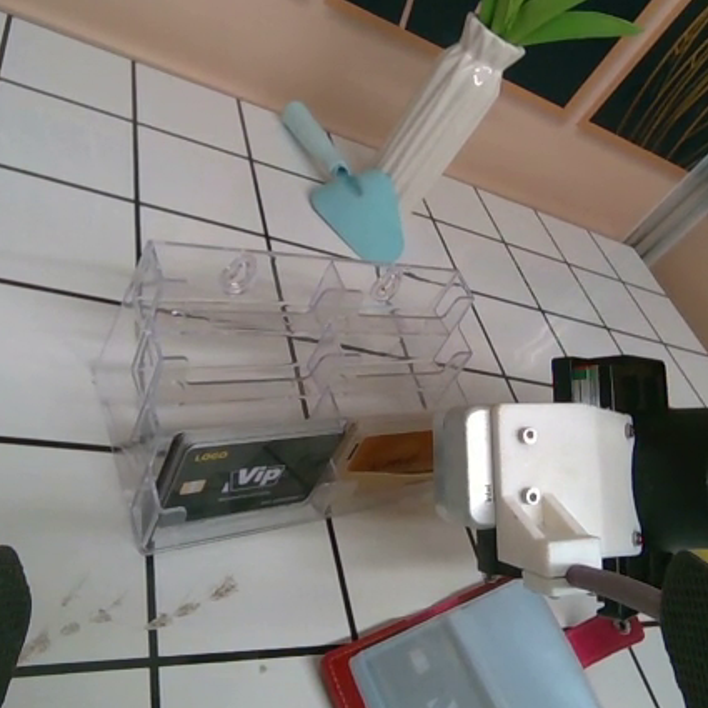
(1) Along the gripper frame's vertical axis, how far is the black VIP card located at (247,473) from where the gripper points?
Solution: down by 12.1 centimetres
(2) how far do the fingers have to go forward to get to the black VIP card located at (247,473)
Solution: approximately 18.0 centimetres
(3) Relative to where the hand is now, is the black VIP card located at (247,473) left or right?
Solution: left
